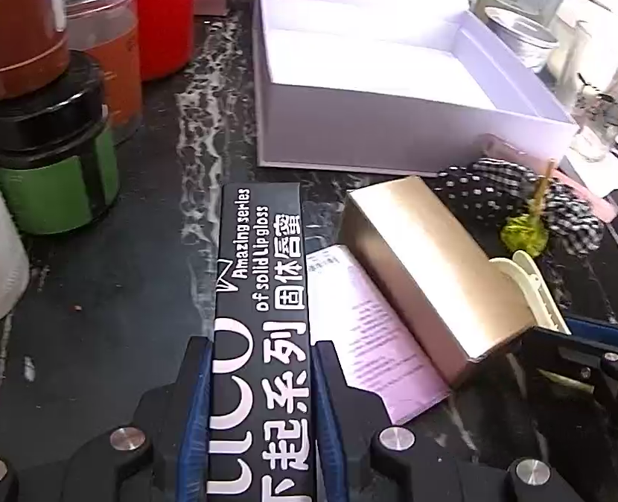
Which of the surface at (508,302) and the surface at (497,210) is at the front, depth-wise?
surface at (508,302)
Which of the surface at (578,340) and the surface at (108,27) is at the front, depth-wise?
surface at (578,340)
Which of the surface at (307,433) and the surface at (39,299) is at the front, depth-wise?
surface at (307,433)
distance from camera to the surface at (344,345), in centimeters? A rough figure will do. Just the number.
19
